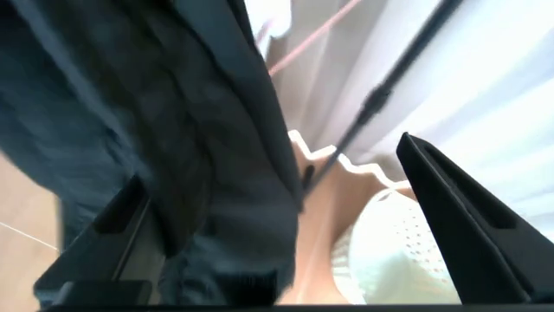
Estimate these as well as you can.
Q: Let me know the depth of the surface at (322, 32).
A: 0.759 m.
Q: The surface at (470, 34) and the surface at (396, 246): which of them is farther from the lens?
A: The surface at (396, 246).
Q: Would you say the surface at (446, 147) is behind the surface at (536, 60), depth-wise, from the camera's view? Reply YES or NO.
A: YES.
